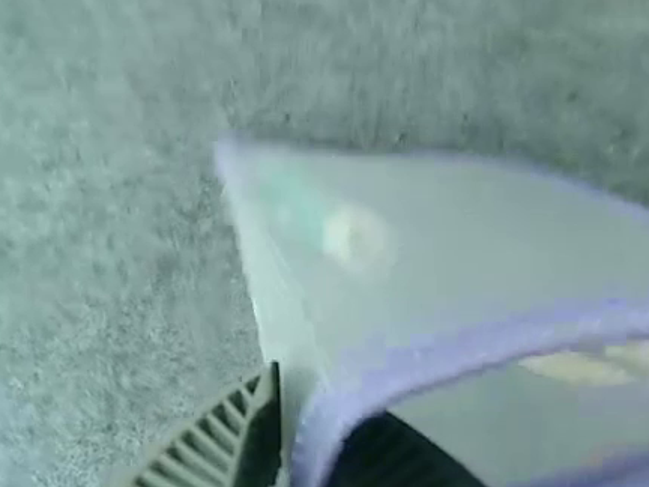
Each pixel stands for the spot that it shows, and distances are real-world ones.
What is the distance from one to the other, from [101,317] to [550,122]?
0.220 meters

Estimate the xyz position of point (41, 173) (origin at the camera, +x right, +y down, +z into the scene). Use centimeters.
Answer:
(-12.4, -3.0, 30.3)

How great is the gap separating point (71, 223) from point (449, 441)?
0.609ft

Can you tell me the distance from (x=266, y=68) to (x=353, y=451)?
240 millimetres

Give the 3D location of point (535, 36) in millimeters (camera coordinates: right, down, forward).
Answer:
(98, -95, 318)

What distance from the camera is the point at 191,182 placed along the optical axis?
30.5cm

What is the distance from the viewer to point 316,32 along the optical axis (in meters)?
0.315

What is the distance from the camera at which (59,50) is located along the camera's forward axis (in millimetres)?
310

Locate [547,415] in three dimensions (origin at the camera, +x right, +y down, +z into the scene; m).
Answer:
(0.087, 0.067, 0.260)

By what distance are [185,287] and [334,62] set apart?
0.400 ft

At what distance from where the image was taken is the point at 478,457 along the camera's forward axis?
26.2cm

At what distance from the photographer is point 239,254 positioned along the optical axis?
0.988 ft

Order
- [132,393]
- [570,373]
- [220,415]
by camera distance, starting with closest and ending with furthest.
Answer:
[220,415]
[570,373]
[132,393]

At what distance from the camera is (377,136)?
1.018 ft

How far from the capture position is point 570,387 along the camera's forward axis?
257 millimetres

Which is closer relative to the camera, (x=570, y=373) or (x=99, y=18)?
(x=570, y=373)

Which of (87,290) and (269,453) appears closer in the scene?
(269,453)

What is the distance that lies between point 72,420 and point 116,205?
0.309 feet

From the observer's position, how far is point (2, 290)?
0.970 ft

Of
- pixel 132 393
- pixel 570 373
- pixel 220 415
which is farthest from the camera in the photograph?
pixel 132 393

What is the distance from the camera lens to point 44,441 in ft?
0.943

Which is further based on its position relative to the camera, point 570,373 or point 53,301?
point 53,301

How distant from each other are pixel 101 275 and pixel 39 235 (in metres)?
0.032
